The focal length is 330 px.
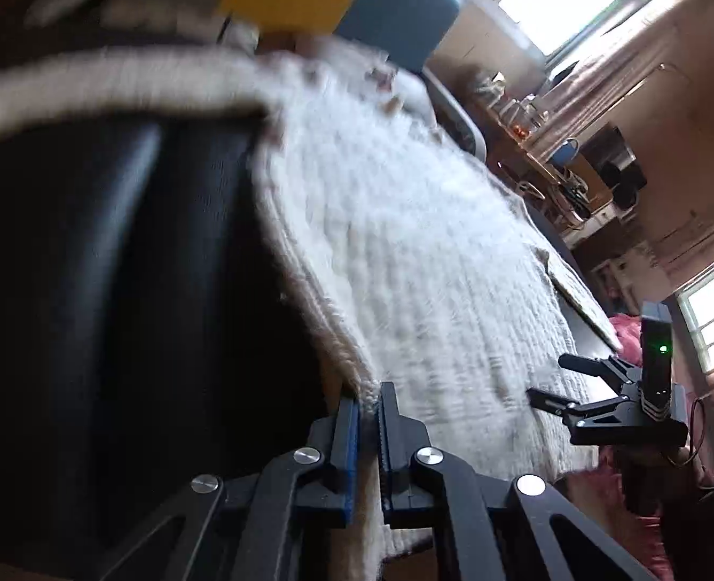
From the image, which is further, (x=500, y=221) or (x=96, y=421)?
(x=500, y=221)

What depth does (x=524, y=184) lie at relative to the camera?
1311mm

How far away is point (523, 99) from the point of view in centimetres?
142.8

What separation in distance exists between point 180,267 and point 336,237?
105 mm

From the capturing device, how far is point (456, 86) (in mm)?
1353

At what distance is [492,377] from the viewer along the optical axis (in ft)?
0.755

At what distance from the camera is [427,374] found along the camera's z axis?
0.198 metres

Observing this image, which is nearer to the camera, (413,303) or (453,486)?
(453,486)

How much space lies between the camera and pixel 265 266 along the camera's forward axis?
185mm

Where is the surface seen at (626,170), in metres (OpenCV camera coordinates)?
(2.214, -1.026, 1.901)

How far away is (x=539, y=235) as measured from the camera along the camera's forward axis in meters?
0.560

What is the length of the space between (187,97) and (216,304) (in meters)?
0.186

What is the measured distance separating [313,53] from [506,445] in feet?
3.092

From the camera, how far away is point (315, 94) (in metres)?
0.328

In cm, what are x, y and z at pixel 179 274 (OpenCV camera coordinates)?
(-9.3, -0.9, 15.4)

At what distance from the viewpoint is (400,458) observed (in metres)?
0.081

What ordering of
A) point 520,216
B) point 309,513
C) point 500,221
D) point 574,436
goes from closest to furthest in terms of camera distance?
point 309,513
point 574,436
point 500,221
point 520,216

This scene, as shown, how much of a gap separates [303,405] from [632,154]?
2974 mm

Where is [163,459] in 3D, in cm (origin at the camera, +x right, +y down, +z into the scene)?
(-8.2, 7.0, 10.7)

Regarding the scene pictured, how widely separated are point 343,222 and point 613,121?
2681 mm

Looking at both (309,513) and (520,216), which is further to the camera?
(520,216)

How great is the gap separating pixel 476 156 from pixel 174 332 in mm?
903

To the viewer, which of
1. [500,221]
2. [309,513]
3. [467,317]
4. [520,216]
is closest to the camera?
[309,513]
